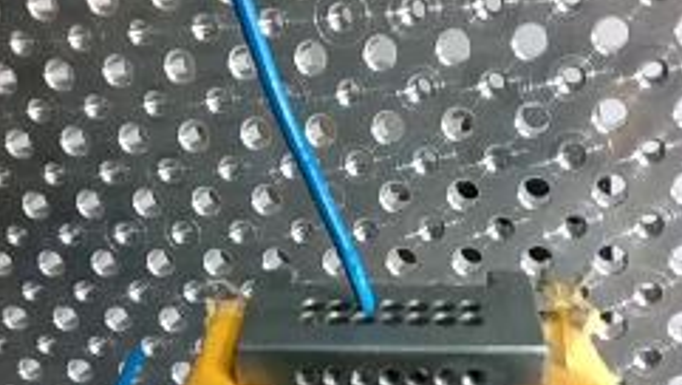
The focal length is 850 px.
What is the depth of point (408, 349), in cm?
12.1
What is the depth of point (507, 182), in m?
0.26
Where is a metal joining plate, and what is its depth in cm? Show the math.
Position in the image: (428, 358)
Endpoints: (239, 345), (544, 345)
Apparent size = 544 - 239 = 305 px
Physical size: about 4.4 cm
Distance from the camera = focal length * physical size / apparent size = 850 * 4.4 / 305 = 12.3 cm
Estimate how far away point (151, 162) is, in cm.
28.0
